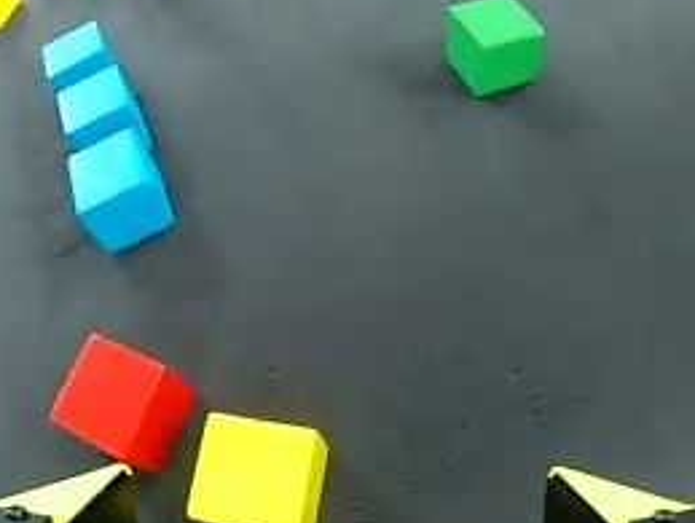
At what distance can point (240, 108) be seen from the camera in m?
0.242

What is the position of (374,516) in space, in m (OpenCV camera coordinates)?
(0.008, 0.077, 0.160)

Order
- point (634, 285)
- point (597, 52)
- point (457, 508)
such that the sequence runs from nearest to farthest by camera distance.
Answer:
point (457, 508), point (634, 285), point (597, 52)

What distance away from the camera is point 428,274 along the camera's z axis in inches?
7.73

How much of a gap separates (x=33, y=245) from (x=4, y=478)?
10.0cm

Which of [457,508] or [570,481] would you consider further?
[457,508]

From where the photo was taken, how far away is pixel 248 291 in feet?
0.654

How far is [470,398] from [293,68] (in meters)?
0.167

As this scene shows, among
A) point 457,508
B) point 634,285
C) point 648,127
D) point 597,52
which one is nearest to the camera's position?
point 457,508

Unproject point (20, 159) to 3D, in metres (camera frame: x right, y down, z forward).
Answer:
(-0.161, -0.051, 0.243)

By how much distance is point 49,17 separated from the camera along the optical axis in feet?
0.990

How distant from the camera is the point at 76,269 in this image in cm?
21.0

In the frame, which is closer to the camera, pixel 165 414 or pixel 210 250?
pixel 165 414

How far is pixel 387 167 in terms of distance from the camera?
21.9cm

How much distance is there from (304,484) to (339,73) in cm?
17.9

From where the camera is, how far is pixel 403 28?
260 mm

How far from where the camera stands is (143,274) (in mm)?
206

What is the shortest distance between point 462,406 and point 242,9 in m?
0.229

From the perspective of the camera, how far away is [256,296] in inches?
7.79

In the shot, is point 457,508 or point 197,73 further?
point 197,73

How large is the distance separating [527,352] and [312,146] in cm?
11.7

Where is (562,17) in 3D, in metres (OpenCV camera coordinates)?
(0.111, -0.127, 0.259)

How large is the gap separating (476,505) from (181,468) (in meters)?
0.095
